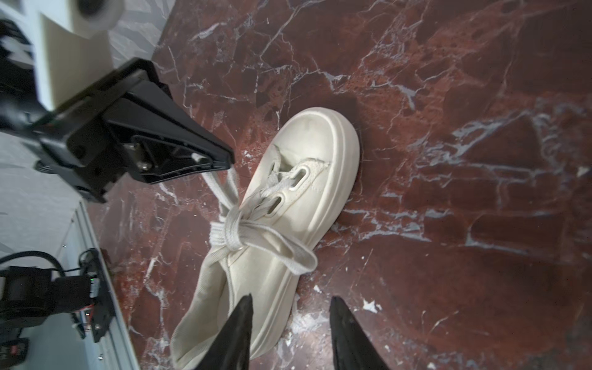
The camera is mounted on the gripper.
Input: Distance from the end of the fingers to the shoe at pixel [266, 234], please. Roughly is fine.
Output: around 8 centimetres
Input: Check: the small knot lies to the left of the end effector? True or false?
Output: true
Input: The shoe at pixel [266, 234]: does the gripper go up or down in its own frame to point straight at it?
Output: down
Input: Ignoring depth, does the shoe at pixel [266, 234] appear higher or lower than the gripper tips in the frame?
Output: higher
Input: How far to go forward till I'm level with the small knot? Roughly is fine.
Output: around 6 centimetres
